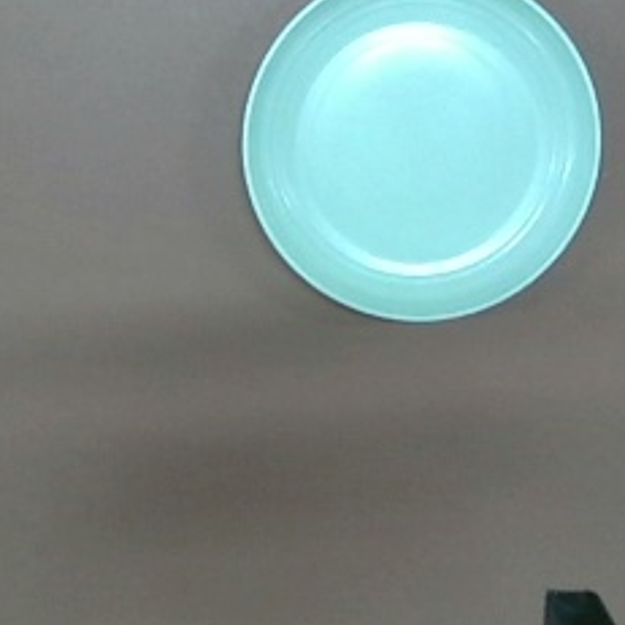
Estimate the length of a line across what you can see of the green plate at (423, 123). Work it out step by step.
Physical span ~ 19.6 cm
Opposite edges: (244, 143), (599, 143)
Span in the image = 599 - 244 = 355 px
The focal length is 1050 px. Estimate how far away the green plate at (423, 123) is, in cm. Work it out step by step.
Depth = focal length * physical span / span in the image = 1050 * 19.6 / 355 = 58.0 cm
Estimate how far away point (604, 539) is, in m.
0.635
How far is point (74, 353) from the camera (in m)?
0.613
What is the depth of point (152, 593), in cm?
63.3
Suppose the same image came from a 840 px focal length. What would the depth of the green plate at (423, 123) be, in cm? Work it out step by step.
Depth = focal length * physical span / span in the image = 840 * 19.6 / 355 = 46.4 cm
